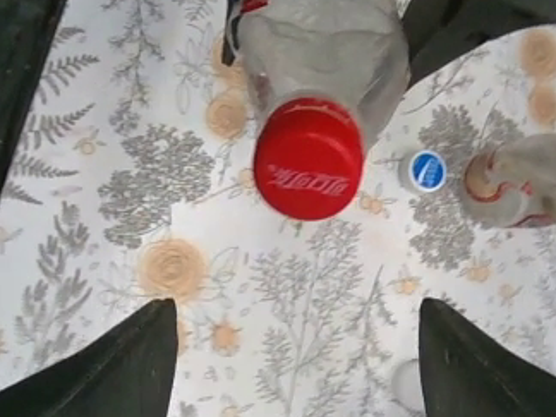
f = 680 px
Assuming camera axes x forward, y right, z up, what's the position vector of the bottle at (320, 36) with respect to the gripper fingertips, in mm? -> (72, 7, 82)
